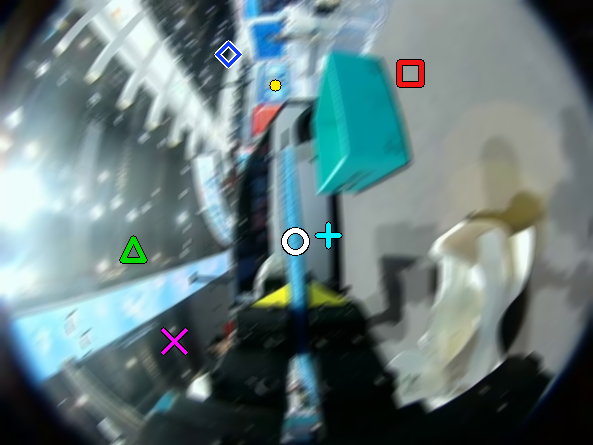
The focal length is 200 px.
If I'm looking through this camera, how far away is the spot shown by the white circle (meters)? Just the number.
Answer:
0.10
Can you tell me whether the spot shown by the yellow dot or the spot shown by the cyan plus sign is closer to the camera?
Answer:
spot shown by the cyan plus sign
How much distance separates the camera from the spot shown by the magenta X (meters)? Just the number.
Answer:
4.62
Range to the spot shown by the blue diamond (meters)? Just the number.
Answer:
5.70
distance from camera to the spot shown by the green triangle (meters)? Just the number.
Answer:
3.83
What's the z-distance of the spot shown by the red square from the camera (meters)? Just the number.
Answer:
0.27
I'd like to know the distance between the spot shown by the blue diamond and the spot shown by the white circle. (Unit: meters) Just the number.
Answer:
9.16
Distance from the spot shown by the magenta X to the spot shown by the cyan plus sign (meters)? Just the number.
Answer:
6.52
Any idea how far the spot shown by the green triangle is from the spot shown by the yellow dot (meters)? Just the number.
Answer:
7.01
